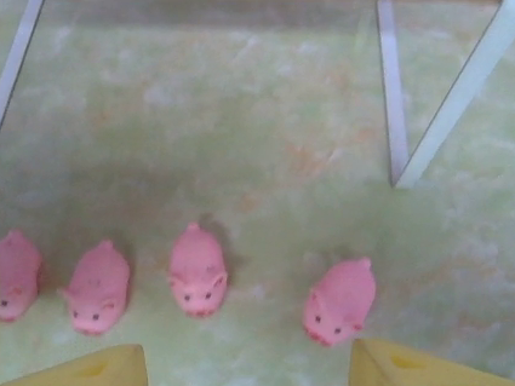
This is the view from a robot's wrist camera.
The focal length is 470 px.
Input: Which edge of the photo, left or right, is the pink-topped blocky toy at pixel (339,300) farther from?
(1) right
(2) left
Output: (2)
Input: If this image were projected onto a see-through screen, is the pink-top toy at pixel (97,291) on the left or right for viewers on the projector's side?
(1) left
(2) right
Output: (1)
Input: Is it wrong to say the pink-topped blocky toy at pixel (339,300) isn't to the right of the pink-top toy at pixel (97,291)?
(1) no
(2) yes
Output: (2)
